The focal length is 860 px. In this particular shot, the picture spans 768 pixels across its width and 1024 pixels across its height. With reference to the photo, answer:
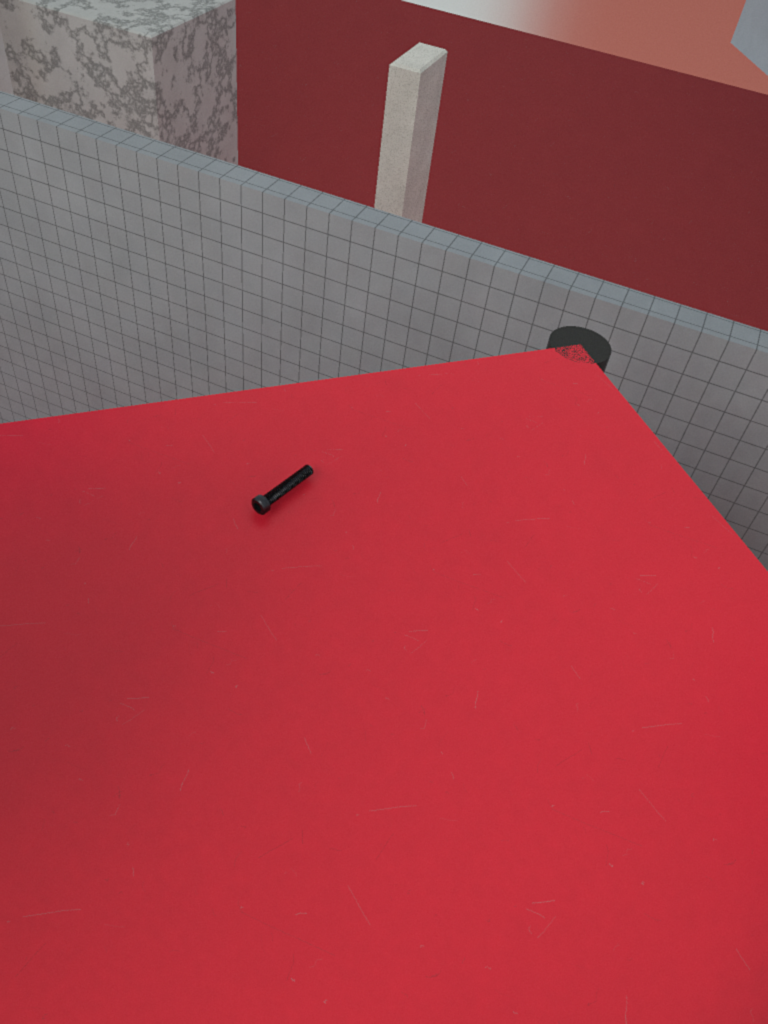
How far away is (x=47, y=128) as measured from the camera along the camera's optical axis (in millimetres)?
505

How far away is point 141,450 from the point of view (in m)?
0.213

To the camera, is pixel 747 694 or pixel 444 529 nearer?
pixel 747 694

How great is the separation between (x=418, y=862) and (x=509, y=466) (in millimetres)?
108

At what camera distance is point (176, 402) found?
0.746ft

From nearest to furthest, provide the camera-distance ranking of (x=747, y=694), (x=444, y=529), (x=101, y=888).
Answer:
1. (x=101, y=888)
2. (x=747, y=694)
3. (x=444, y=529)

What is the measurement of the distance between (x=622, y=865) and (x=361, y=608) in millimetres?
72

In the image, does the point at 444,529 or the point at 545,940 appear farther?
the point at 444,529

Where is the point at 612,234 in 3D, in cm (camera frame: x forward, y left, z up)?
(275.1, -73.4, 89.1)

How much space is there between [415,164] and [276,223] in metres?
1.103

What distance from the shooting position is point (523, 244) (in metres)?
2.643

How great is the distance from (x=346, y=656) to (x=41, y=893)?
69 millimetres

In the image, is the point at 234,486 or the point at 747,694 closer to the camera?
the point at 747,694

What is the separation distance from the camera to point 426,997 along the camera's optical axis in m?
0.136

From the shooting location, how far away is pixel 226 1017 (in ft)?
0.430

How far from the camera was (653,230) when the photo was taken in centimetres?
280.1

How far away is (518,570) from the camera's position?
20.0 centimetres

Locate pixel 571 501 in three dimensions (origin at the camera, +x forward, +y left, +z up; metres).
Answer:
(0.218, -0.048, 0.003)

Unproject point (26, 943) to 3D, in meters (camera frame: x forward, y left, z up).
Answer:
(0.135, 0.056, -0.068)

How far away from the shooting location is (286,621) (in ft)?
0.599

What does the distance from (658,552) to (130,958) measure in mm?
143

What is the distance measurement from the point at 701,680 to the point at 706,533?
4.6 cm

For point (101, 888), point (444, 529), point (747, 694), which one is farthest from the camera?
point (444, 529)
